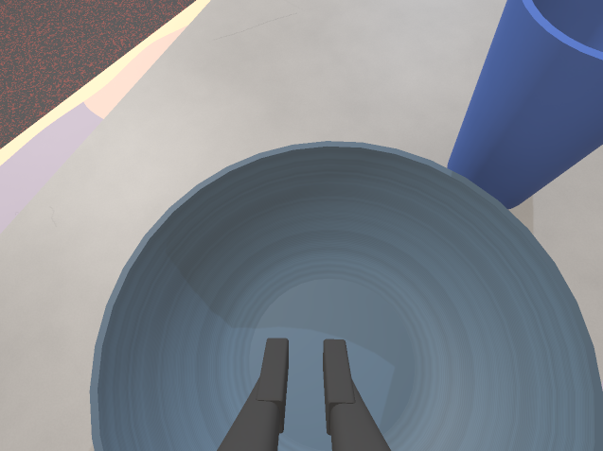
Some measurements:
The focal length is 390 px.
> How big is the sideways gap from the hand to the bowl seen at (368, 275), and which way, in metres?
Should be 0.032 m right.
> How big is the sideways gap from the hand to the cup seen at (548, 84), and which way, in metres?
Should be 0.079 m right.
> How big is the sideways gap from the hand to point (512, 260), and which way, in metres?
Should be 0.086 m right.
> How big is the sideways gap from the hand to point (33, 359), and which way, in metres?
Should be 0.140 m left.
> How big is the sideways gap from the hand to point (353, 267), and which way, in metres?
Should be 0.024 m right.
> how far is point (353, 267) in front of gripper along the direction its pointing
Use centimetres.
Looks like 6.6 cm.
